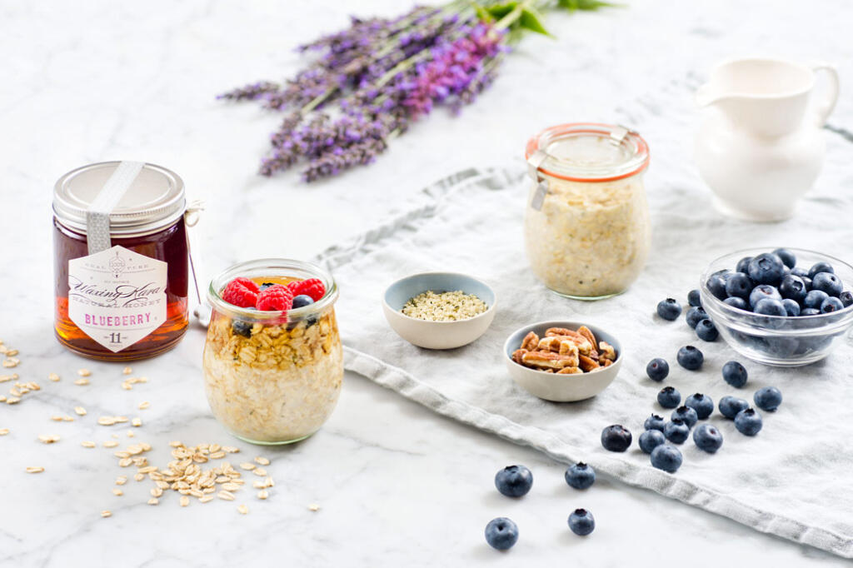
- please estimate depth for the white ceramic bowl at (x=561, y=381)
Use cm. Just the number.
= 81.6
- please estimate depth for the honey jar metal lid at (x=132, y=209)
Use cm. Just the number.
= 81.8
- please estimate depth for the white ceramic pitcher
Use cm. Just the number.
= 99.3
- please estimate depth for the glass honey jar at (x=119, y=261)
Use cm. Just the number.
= 81.8
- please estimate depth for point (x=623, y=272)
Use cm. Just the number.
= 92.1
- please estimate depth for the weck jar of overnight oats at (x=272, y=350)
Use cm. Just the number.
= 76.6
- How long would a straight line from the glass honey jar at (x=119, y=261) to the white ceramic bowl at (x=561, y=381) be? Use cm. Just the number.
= 24.3
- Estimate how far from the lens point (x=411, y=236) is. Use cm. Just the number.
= 101.2
